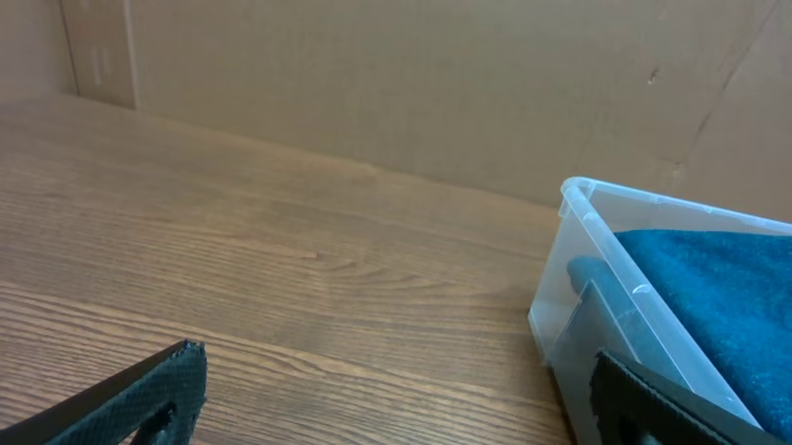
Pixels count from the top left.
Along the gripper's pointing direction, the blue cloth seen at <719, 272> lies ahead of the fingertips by 15.3 cm.
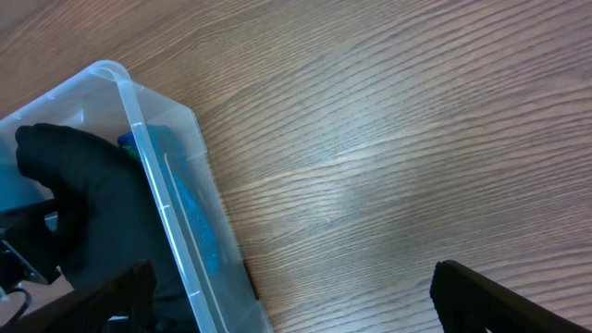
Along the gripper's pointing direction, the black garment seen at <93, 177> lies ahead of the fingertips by 20.6 cm.
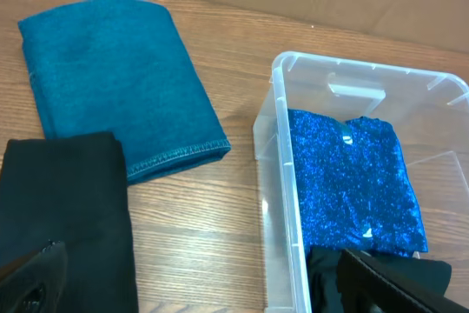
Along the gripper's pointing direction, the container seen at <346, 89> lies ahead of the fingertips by 32.2 cm.
